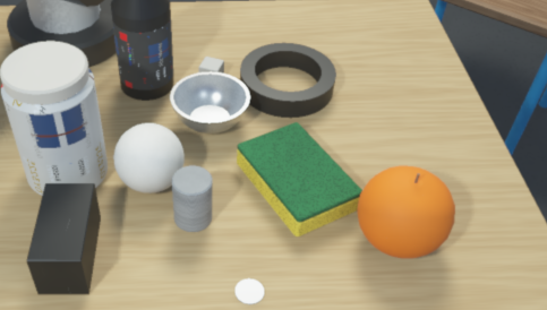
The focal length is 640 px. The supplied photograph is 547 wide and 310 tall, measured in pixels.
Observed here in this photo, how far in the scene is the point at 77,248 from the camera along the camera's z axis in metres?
0.499

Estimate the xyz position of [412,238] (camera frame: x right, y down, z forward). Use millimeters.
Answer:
(114, 69, 534)

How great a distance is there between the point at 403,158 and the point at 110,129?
1.020ft

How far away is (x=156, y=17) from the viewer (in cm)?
64.6

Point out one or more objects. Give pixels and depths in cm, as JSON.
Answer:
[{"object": "sponge", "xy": [298, 178], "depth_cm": 60.5}, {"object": "bowl", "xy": [210, 102], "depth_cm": 70.8}, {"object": "bottle", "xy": [143, 32], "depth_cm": 65.0}, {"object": "jar", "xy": [54, 114], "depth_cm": 52.0}]

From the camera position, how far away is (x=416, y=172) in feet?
1.821

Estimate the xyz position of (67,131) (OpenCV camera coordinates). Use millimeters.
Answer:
(-178, -20, 538)

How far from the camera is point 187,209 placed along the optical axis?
559mm

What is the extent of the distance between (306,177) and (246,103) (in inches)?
4.43

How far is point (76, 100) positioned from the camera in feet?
1.732

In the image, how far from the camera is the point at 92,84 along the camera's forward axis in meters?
0.546

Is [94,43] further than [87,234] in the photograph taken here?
Yes

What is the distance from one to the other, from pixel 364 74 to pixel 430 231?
28.8cm

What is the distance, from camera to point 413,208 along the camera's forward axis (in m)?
0.531

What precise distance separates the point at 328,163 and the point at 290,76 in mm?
176

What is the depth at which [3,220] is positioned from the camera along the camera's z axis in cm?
57.4
